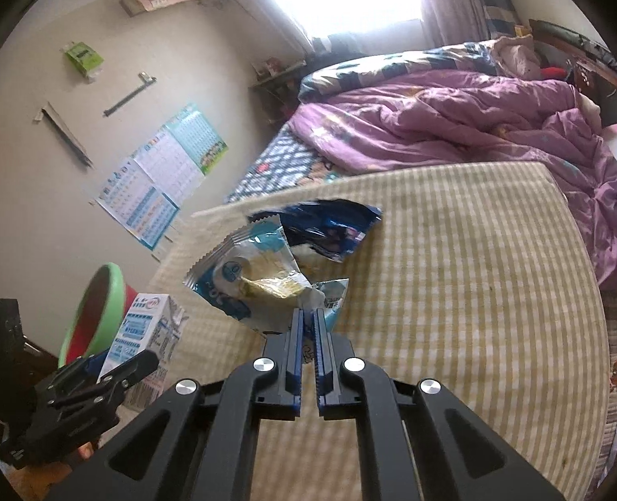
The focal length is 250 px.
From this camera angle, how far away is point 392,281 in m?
0.187

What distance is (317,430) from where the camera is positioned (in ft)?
0.453

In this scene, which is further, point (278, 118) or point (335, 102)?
point (278, 118)

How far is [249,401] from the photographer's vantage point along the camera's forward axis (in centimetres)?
5.9

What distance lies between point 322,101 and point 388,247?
149.8 centimetres

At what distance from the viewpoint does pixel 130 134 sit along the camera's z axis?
123.9cm

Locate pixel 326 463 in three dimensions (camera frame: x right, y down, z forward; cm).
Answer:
(1.3, 14.3, 12.0)

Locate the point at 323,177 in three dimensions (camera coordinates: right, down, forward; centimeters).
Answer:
(6.1, -28.5, 93.9)

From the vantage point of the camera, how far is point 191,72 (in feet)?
5.205

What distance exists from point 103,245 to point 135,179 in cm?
49.7

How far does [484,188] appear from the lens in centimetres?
19.5

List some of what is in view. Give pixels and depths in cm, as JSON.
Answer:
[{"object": "bin", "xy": [112, 303], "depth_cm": 27.4}, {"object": "carton", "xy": [144, 331], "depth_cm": 16.9}]

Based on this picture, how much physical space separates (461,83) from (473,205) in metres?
1.249

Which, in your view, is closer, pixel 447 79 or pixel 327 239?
pixel 327 239

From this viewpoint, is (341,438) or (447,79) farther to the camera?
(447,79)

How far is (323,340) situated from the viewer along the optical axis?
0.303 feet

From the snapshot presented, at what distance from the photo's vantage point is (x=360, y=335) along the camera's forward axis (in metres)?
0.172

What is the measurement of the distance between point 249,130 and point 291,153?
4.784 feet
